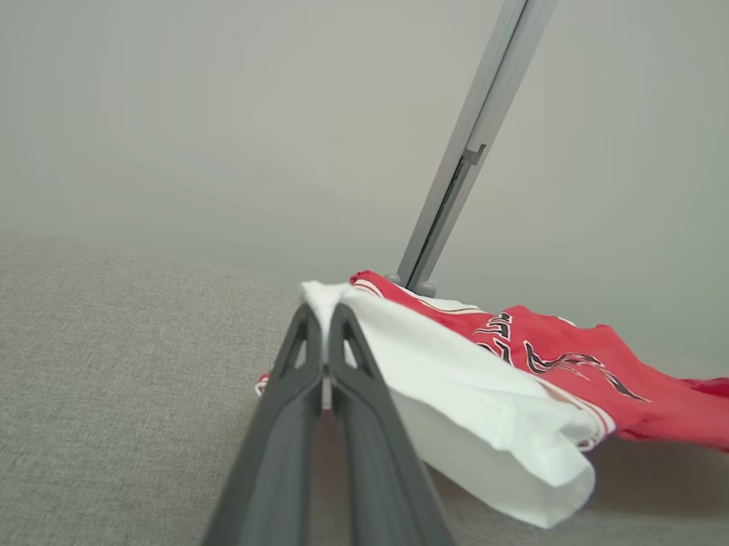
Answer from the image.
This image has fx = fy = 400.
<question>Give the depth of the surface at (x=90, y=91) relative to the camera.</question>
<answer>55.3 centimeters.</answer>
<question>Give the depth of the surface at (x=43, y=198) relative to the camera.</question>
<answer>61.2 centimeters.</answer>
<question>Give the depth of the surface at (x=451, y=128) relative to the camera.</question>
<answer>65.6 centimeters.</answer>
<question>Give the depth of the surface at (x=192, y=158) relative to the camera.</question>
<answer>61.8 centimeters.</answer>
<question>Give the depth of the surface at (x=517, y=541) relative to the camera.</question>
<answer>20.9 centimeters.</answer>
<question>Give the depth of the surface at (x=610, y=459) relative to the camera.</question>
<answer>28.4 centimeters.</answer>
